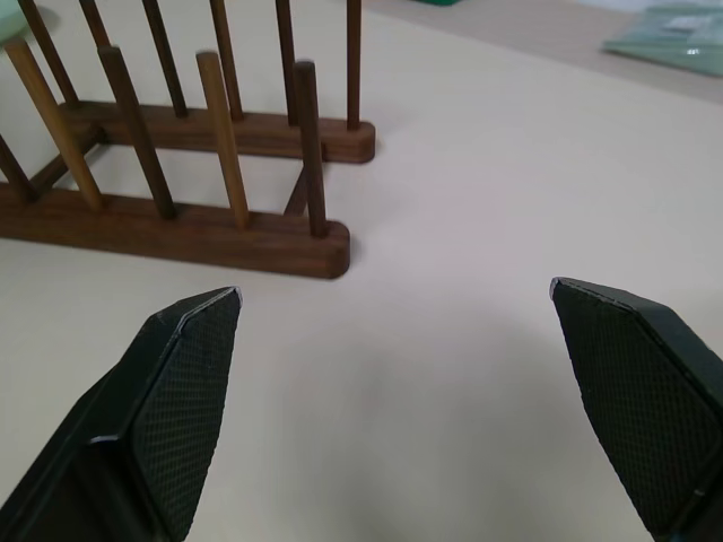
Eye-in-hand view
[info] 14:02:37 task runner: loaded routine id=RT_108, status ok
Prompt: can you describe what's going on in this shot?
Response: a dark gripper with two textured pads reaches in from the bottom corners over a pale, mostly empty surface. a brown wooden rack with upright pegs stands at the upper left. there's also a pale green item cut off at the left edge and a greenish see-through packet at the top right.

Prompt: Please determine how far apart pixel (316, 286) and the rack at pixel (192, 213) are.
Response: approximately 2.9 in

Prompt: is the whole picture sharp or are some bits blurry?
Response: it's a bit soft overall, with the things at the far top edge looking blurrier.

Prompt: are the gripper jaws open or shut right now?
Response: open, with nothing between them

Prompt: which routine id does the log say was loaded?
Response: RT_108

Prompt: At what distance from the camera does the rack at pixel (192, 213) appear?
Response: approximately 8.9 in

